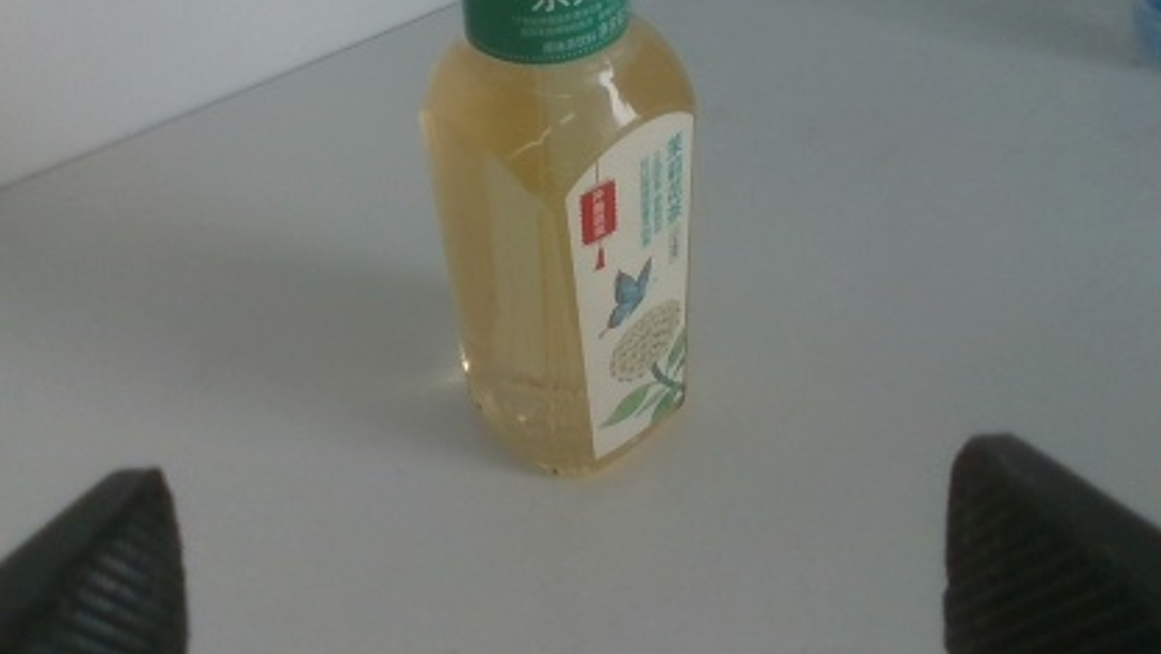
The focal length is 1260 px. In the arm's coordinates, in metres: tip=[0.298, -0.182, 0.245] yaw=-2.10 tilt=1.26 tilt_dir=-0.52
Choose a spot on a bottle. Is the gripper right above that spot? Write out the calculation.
Bottle: at (563, 98)
Spot straight below the gripper: below the image
Offset right in the image ≈ 0.000 m
Offset up in the image ≈ 0.170 m
Image right, in the arm's axes = (cos(yaw), sin(yaw)) = (cos(-2.10), sin(-2.10)) = (-0.505, -0.863)
Image up, in the arm's axes = (-sin(yaw), cos(yaw)) = (0.863, -0.505)
Move = offset right × image right + offset up × image up = 0.000 × (-0.505, -0.863) + 0.170 × (0.863, -0.505) = (0.147, -0.086) m
New position = tip + move = (0.298, -0.182) + (0.147, -0.086) = (0.445, -0.268) m
Length of the move = √(0.147² + (-0.086)²) = 0.170 m
Lined up (within 0.02 m)? 0.170 ≥ 0.02, so no
